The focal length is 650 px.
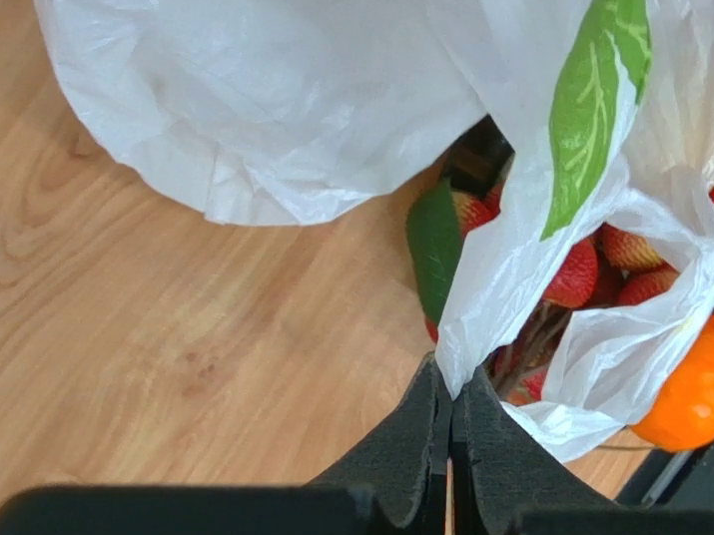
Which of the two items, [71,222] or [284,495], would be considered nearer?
[284,495]

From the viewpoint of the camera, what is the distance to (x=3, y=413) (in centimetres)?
34.0

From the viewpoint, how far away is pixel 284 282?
346 millimetres

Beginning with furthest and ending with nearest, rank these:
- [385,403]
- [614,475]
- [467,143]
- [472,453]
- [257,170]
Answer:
[614,475] → [385,403] → [467,143] → [257,170] → [472,453]

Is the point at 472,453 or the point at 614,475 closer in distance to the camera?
the point at 472,453

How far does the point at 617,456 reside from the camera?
15.84 inches

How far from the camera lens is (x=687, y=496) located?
418mm

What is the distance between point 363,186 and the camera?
0.284 m

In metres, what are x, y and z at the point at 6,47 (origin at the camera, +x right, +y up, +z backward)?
(-0.149, 0.095, -0.308)

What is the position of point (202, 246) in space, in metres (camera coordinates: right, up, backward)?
(-0.074, 0.010, -0.337)

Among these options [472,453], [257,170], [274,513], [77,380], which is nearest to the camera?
[274,513]

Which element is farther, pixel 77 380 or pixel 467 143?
pixel 77 380

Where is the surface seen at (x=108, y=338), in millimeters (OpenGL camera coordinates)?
(-120, -36, -340)

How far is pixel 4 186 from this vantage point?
0.319m

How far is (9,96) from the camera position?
31.1cm

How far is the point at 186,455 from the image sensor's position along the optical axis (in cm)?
35.8

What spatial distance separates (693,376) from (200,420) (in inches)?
10.04

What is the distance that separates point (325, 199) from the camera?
28.8cm

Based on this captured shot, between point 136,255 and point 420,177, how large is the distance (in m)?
0.146

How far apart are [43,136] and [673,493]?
0.431 meters

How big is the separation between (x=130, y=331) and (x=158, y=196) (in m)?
0.070

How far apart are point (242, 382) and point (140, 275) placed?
0.075 m

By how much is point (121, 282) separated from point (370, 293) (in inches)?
4.84
